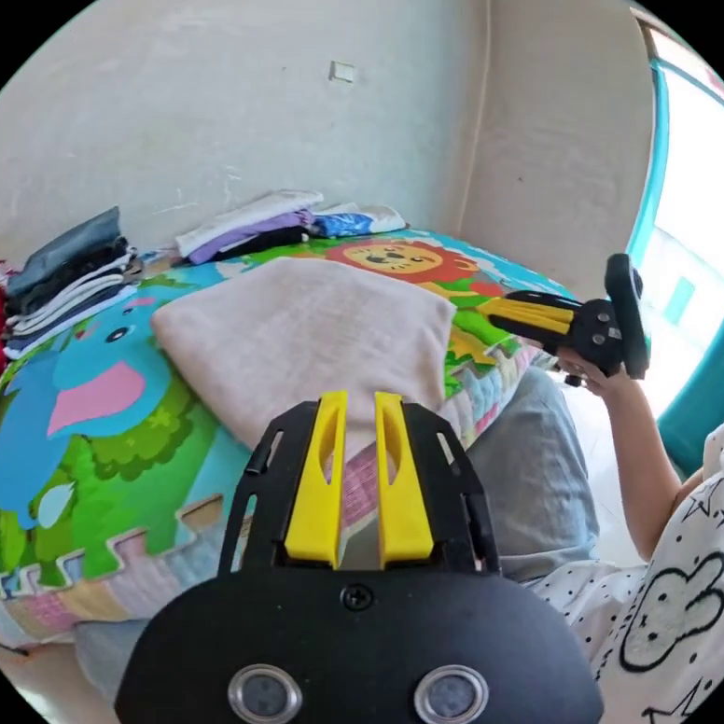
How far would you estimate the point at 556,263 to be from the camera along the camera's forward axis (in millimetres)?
1333

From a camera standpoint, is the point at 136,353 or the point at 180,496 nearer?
the point at 180,496

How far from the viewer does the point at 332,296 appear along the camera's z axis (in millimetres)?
356

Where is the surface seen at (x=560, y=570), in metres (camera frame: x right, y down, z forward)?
(0.283, 0.284, 0.225)

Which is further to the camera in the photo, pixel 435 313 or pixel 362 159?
pixel 362 159

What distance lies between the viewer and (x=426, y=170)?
1.340 meters

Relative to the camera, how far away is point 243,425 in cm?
22.0

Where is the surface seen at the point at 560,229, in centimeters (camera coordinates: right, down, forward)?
(120.3, -84.8, 122.9)

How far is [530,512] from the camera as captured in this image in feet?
1.113

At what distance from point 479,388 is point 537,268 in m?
1.627

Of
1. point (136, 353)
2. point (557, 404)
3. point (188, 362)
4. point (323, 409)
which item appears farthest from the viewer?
point (557, 404)

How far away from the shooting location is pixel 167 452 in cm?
21.1

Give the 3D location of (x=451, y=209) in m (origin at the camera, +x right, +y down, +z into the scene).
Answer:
(0.627, -1.100, 1.654)

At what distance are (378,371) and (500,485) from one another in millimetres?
342

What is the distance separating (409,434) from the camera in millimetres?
93

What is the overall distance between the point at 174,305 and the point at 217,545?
33.4 centimetres

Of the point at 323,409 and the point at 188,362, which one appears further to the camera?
the point at 188,362

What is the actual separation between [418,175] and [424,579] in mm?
1770

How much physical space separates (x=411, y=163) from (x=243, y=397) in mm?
1608

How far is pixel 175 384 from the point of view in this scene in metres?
0.283

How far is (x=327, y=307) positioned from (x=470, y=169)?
6.360 feet

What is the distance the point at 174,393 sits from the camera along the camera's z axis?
272 millimetres

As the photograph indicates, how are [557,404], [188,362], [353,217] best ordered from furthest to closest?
1. [353,217]
2. [557,404]
3. [188,362]
